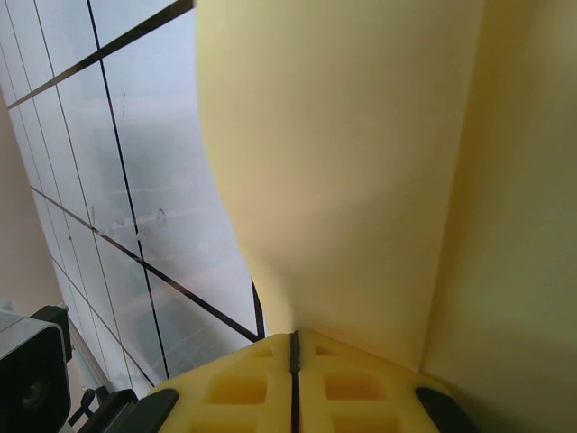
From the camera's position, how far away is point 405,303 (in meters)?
0.066

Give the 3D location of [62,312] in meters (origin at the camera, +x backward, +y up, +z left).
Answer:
(-0.126, -0.033, 0.080)

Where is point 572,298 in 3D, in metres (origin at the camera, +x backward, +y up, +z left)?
(-0.047, -0.010, -0.038)

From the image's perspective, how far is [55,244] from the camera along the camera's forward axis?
17.19 inches

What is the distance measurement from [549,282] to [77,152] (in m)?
0.259

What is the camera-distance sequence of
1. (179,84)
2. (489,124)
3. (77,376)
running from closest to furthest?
(489,124) → (179,84) → (77,376)

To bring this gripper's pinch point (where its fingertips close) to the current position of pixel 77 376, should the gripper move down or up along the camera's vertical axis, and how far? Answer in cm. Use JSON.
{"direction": "down", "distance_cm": 24.2}

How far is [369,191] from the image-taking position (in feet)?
0.215

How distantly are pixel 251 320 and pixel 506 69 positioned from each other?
0.094 meters

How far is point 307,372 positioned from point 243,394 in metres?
0.014

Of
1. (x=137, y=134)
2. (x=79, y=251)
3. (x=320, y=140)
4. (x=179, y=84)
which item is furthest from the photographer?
(x=79, y=251)

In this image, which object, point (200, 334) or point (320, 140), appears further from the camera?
point (200, 334)

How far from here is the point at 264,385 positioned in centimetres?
6.8

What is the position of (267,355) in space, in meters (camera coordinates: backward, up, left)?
(-0.077, -0.029, 0.005)

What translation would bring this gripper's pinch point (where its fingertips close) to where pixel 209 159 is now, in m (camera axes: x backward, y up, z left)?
(-0.014, 0.053, 0.026)

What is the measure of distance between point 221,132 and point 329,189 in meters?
0.040

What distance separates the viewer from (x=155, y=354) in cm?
21.6

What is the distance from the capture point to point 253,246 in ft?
0.320

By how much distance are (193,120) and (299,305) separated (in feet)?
0.211

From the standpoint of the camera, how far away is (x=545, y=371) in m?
0.052

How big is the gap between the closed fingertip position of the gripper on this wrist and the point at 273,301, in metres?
0.014

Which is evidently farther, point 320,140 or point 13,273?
point 13,273

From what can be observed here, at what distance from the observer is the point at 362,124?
0.206ft

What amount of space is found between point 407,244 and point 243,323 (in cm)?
7.3

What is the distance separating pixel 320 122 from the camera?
0.069m

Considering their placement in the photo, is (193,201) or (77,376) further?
(77,376)

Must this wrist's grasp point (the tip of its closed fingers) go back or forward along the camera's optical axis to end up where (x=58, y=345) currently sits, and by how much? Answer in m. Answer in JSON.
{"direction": "forward", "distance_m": 0.024}
